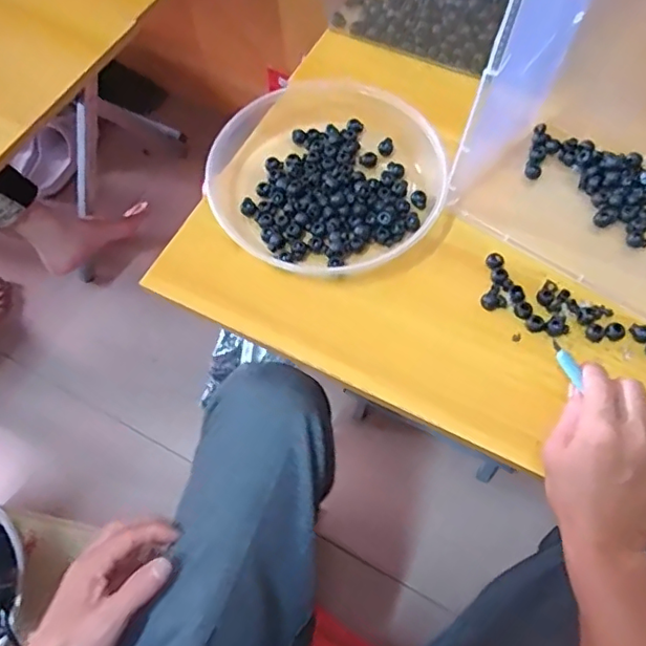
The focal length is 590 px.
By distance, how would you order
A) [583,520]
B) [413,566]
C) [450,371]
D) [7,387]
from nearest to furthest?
[583,520] → [450,371] → [413,566] → [7,387]

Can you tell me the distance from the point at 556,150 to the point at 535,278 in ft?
0.516

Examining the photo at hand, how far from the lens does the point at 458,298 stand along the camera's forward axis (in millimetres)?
551

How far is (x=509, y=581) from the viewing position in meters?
0.559

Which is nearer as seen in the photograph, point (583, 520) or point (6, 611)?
point (583, 520)

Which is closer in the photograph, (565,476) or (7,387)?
(565,476)

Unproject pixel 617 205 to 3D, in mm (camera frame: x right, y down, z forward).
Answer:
(287, -115, 571)

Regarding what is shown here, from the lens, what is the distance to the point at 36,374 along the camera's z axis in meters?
1.115

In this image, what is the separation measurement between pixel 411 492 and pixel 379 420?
0.126m

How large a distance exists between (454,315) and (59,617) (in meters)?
0.416

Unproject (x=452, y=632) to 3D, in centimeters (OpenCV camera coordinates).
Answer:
(12.4, 29.7, 56.1)

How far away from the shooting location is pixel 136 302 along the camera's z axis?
46.55 inches

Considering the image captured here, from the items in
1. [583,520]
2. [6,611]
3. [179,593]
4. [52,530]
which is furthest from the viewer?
[52,530]

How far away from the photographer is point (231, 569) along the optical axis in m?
0.496

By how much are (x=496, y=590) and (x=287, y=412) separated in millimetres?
265

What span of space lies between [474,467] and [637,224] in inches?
19.65

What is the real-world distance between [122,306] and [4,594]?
621 millimetres

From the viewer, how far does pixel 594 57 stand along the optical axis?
23.75 inches

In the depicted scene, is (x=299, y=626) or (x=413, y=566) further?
(x=413, y=566)

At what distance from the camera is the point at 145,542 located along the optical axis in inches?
19.73

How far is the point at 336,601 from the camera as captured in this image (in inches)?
35.62

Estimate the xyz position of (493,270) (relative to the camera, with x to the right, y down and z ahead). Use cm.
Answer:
(15.8, -4.9, 54.5)

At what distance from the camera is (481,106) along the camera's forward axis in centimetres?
48.9
